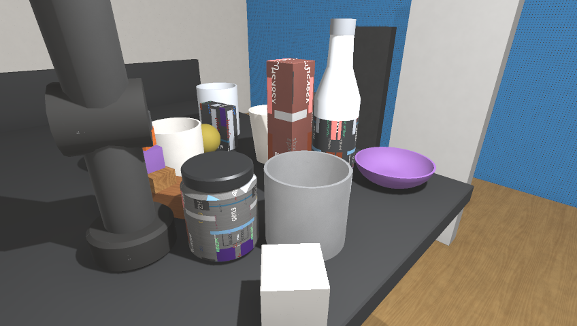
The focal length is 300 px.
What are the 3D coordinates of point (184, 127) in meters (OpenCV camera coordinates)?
(-0.165, -0.057, 0.484)

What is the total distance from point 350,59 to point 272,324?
29.7 centimetres

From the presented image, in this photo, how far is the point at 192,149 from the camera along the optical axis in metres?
0.435

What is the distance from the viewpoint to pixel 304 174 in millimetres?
369

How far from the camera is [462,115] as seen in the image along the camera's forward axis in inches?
57.22

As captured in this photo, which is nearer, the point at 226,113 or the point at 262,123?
the point at 262,123

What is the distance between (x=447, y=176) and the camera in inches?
62.46

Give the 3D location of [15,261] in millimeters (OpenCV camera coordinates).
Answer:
(-280, 101, 312)

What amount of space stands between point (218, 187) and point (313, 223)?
96mm

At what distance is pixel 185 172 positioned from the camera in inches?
11.13

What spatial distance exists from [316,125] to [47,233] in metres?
0.346

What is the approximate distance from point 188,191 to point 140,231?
70mm

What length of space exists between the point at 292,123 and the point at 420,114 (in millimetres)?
1421

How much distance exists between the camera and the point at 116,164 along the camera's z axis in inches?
10.64

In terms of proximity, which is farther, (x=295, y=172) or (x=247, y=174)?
(x=295, y=172)

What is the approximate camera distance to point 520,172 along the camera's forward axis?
2241mm

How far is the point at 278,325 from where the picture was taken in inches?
9.19

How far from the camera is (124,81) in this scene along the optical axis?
25.3 centimetres

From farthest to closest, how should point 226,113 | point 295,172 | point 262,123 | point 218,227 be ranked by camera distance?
point 226,113 > point 262,123 > point 295,172 > point 218,227

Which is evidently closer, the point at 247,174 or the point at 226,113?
the point at 247,174

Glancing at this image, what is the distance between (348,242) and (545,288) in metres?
1.645

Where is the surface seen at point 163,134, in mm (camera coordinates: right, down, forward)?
(-168, -39, 408)

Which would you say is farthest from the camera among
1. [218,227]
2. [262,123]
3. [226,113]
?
[226,113]
